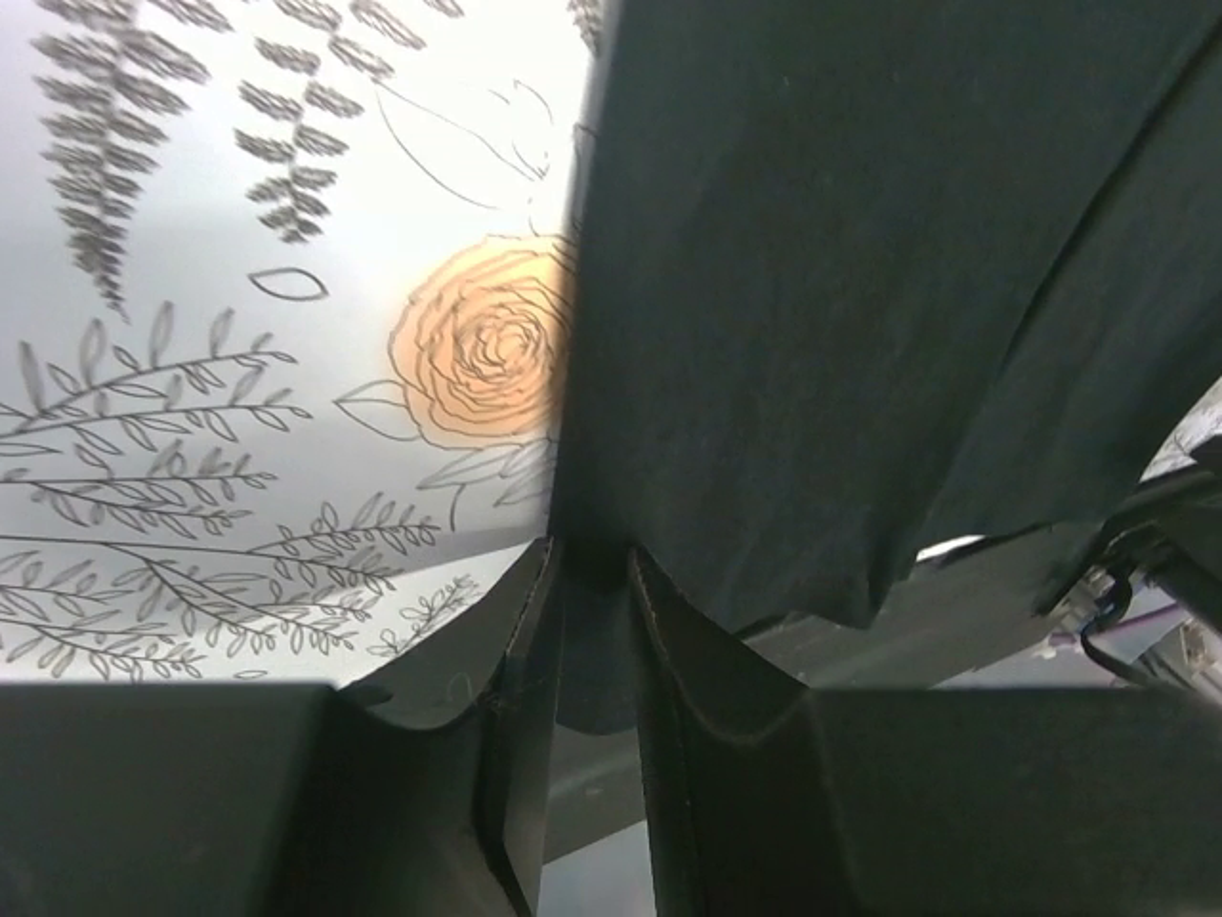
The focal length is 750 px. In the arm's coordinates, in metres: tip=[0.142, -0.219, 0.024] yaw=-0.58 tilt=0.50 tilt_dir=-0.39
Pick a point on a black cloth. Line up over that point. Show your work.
Black cloth: pixel (902, 272)
Where the gripper would land: (572, 531)
Gap right in the image ≈ 0.074 m
Gap up in the image ≈ 0.040 m
Image right, in the arm's axes = (cos(yaw), sin(yaw)) = (cos(-0.58), sin(-0.58)) = (0.836, -0.548)
Image up, in the arm's axes = (-sin(yaw), cos(yaw)) = (0.548, 0.836)
Move = gap right · image right + gap up · image up = 0.074 · (0.836, -0.548) + 0.040 · (0.548, 0.836) = (0.084, -0.007) m
New position = tip + move = (0.142, -0.219) + (0.084, -0.007) = (0.226, -0.226) m
Distance to move = √(0.084² + (-0.007)²) = 0.084 m
Already lined up (within 0.02 m)? 0.084 ≥ 0.02, so no
